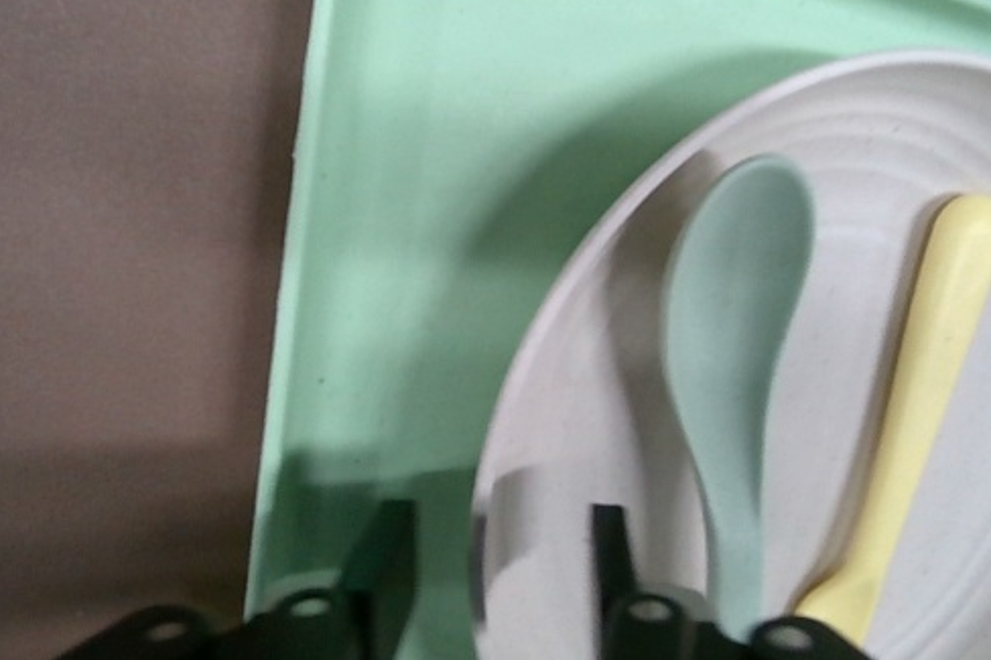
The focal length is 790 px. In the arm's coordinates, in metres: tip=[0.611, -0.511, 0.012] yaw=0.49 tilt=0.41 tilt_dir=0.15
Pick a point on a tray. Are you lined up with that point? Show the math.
Tray: pixel (537, 13)
Spot straight below the gripper: (501, 578)
Offset right in the image ≈ 0.015 m
Offset up in the image ≈ 0.115 m
Image right, in the arm's axes = (cos(yaw), sin(yaw)) = (cos(0.49), sin(0.49)) = (0.882, 0.471)
Image up, in the arm's axes = (-sin(yaw), cos(yaw)) = (-0.471, 0.882)
Move = offset right * image right + offset up * image up = 0.015 * (0.882, 0.471) + 0.115 * (-0.471, 0.882) = (-0.041, 0.108) m
Target = tip + move = (0.611, -0.511) + (-0.041, 0.108) = (0.570, -0.403) m
Distance to move = sqrt((-0.041)^2 + 0.108^2) = 0.116 m
Lined up (within 0.02 m)? 0.116 >= 0.02, so no
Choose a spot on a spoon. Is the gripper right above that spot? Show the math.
Spoon: pixel (740, 256)
Spot straight below the gripper: (501, 578)
Offset right in the image ≈ 0.051 m
Offset up in the image ≈ 0.066 m
Image right, in the arm's axes = (cos(yaw), sin(yaw)) = (cos(0.49), sin(0.49)) = (0.882, 0.471)
Image up, in the arm's axes = (-sin(yaw), cos(yaw)) = (-0.471, 0.882)
Move = offset right * image right + offset up * image up = 0.051 * (0.882, 0.471) + 0.066 * (-0.471, 0.882) = (0.014, 0.082) m
Target = tip + move = (0.611, -0.511) + (0.014, 0.082) = (0.625, -0.429) m
Distance to move = sqrt(0.014^2 + 0.082^2) = 0.083 m
Lined up (within 0.02 m)? 0.083 >= 0.02, so no
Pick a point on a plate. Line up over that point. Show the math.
Plate: pixel (894, 130)
Spot straight below the gripper: (501, 578)
Offset right in the image ≈ 0.102 m
Offset up in the image ≈ 0.089 m
Image right, in the arm's axes = (cos(yaw), sin(yaw)) = (cos(0.49), sin(0.49)) = (0.882, 0.471)
Image up, in the arm's axes = (-sin(yaw), cos(yaw)) = (-0.471, 0.882)
Move = offset right * image right + offset up * image up = 0.102 * (0.882, 0.471) + 0.089 * (-0.471, 0.882) = (0.048, 0.127) m
Target = tip + move = (0.611, -0.511) + (0.048, 0.127) = (0.659, -0.384) m
Distance to move = sqrt(0.048^2 + 0.127^2) = 0.136 m
Lined up before moving (within 0.02 m)? 0.136 >= 0.02, so no
